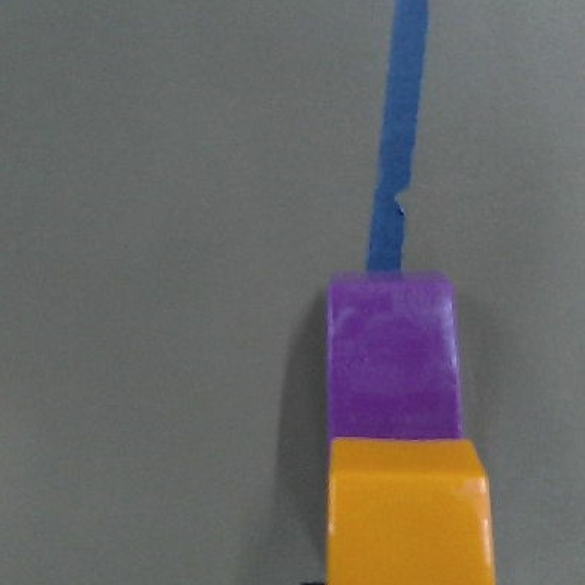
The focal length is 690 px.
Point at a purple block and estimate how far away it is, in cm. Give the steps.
Pixel: (391, 359)
Edge pixels: (326, 359), (458, 354)
Size in the image = √((458 − 326)² + (359 − 354)²) = 132 px
Real size ≈ 3.2 cm
Depth = focal length × real size ÷ size in the image = 690 × 3.2 ÷ 132 = 16.7 cm
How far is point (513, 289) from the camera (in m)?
0.20
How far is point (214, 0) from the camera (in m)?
0.20
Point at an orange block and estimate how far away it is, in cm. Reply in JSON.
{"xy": [406, 524], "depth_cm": 13.1}
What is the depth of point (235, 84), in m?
0.20
